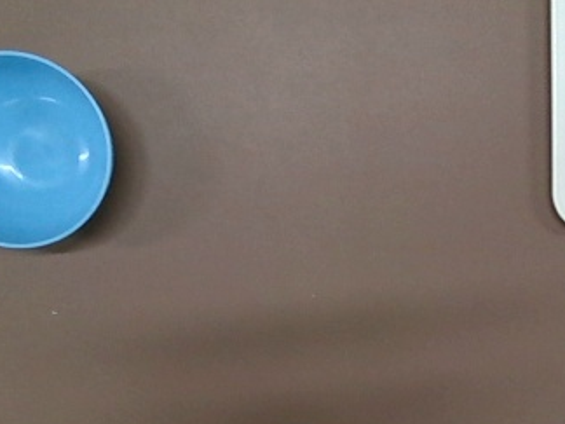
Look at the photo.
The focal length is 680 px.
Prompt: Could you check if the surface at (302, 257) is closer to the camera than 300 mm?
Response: nope

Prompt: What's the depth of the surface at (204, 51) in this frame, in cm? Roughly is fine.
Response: Maybe 53 cm.

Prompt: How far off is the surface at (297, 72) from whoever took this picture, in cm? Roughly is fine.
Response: Depth: 53 cm.

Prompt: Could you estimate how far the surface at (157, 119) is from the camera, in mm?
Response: The camera is 534 mm from the surface at (157, 119).

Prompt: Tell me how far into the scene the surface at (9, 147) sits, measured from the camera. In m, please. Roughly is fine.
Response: It's 0.53 m away.

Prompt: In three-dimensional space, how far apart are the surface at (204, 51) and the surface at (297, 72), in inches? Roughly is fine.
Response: I'd say 3 in.

